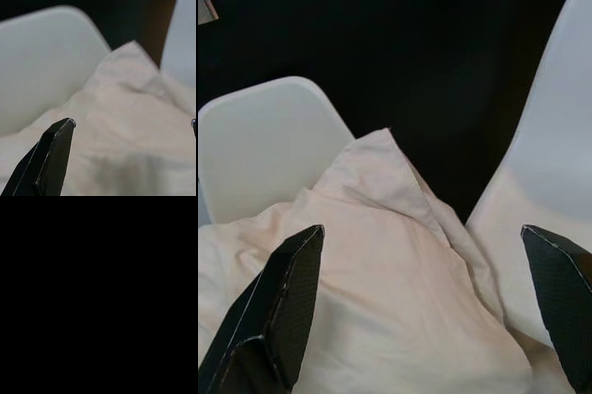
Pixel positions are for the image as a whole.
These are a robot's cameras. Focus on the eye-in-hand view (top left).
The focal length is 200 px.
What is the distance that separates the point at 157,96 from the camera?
438 millimetres

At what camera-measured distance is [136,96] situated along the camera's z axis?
0.427m

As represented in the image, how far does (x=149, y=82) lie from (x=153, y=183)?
210 millimetres

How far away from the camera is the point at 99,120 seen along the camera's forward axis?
40.0 centimetres

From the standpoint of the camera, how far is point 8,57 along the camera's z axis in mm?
449

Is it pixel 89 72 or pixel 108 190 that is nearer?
pixel 108 190

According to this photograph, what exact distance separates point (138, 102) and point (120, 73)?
7.7 cm

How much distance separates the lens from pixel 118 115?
403 millimetres

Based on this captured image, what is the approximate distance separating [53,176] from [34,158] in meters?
0.011

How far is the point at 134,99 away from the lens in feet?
1.388

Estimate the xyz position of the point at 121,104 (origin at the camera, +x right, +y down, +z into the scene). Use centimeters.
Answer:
(4.6, 1.4, 41.6)

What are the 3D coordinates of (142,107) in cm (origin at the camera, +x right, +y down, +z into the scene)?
(8.9, 1.9, 41.3)

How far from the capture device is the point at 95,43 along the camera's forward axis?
493 millimetres

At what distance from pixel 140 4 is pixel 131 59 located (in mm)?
393

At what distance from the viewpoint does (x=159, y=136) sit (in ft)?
1.229

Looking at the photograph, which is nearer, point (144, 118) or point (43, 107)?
point (144, 118)

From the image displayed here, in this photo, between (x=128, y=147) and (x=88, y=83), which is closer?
(x=128, y=147)
